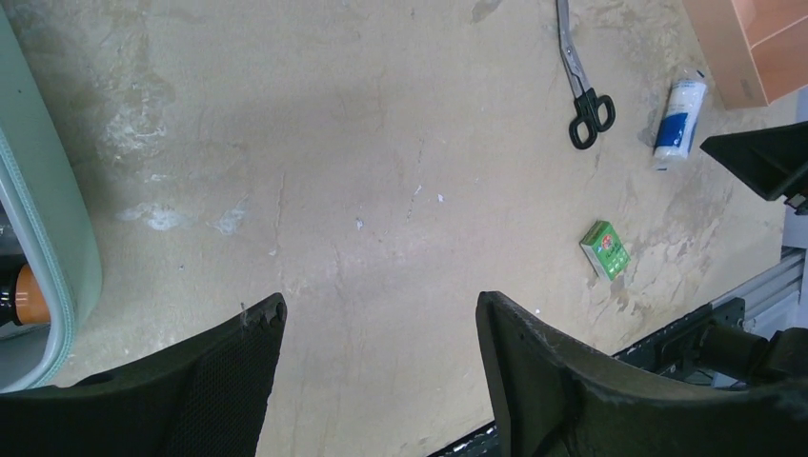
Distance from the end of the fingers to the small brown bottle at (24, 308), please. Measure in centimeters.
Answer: 17.0 centimeters
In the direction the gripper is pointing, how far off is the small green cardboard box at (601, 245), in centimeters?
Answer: 18.4 centimeters
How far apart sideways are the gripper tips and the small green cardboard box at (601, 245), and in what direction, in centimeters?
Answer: 20.0 centimeters to the right
